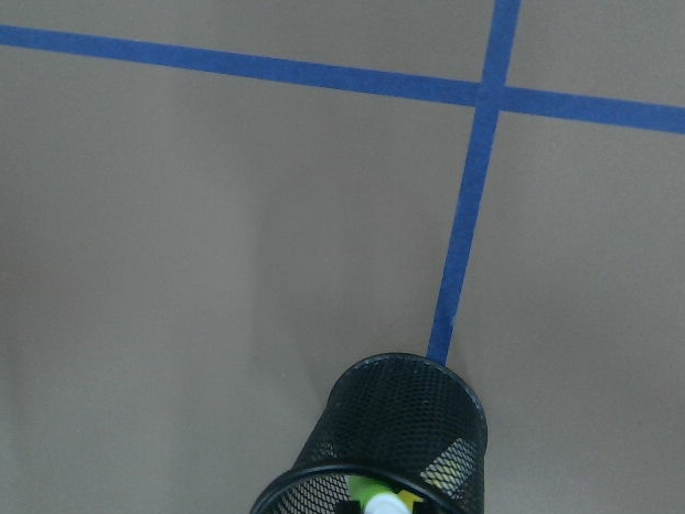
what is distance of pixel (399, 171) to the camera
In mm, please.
233

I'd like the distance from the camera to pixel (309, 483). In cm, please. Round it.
21

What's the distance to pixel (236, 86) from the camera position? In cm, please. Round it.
24

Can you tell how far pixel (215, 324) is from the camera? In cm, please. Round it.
28

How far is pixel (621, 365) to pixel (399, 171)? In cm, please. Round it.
13

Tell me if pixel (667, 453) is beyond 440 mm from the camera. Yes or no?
No

